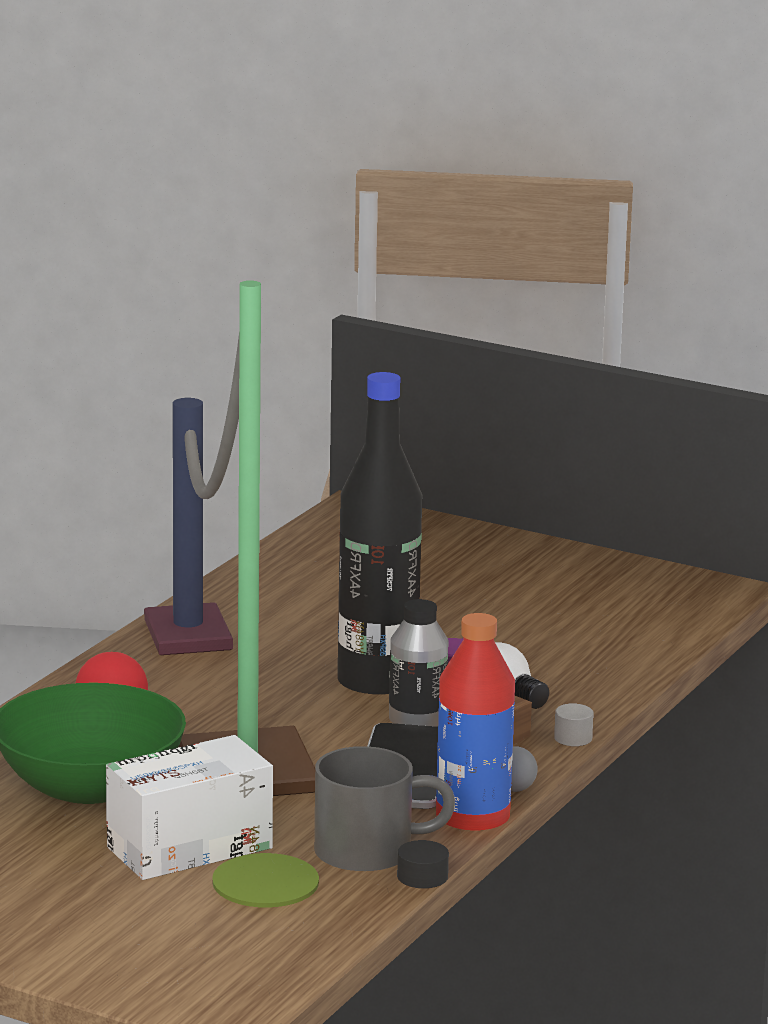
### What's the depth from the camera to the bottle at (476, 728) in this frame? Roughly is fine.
281 cm.

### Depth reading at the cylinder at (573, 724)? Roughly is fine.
299 cm.

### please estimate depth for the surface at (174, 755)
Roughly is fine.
279 cm.

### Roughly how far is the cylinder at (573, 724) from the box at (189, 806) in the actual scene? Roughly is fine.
42 cm.

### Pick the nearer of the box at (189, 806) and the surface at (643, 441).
The box at (189, 806).

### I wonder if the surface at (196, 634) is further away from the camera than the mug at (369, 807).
Yes.

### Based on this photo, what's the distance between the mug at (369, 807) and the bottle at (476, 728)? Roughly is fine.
12 cm.

